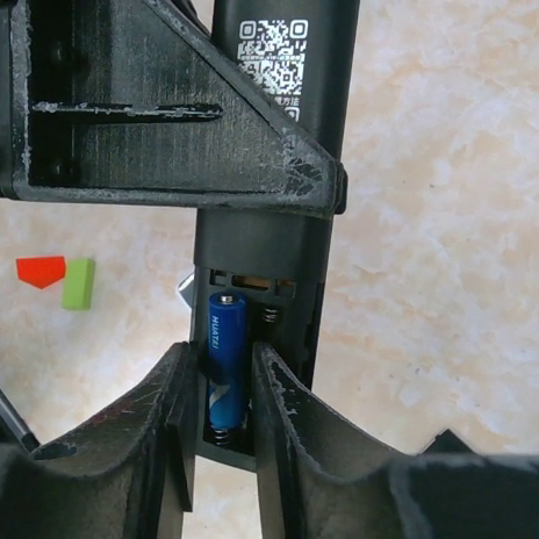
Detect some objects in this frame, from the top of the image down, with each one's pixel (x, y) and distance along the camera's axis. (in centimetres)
- black plastic part: [279, 263], 13.6 cm
- red block: [40, 272], 50.9 cm
- green block: [79, 278], 50.0 cm
- black plastic part: [446, 442], 35.3 cm

